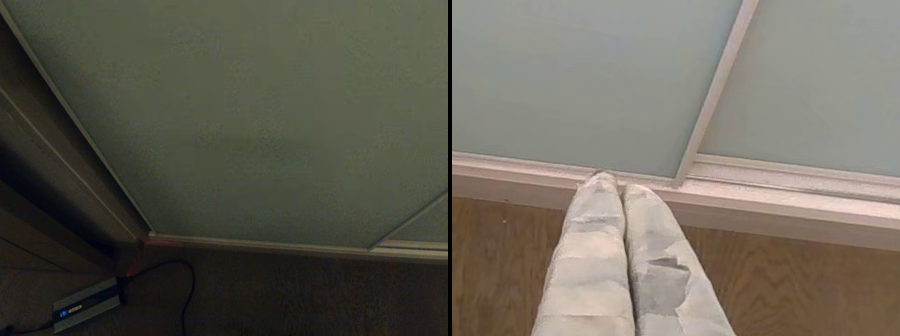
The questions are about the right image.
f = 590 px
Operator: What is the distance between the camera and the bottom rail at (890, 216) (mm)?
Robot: Maybe 767 mm.
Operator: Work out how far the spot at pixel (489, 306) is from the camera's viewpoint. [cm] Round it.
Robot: 68 cm from the camera.
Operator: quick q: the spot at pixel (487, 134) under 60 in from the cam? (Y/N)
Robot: Y
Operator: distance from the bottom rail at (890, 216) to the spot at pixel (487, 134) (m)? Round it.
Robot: The distance is about 0.49 m.
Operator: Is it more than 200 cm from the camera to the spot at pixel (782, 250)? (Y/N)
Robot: N
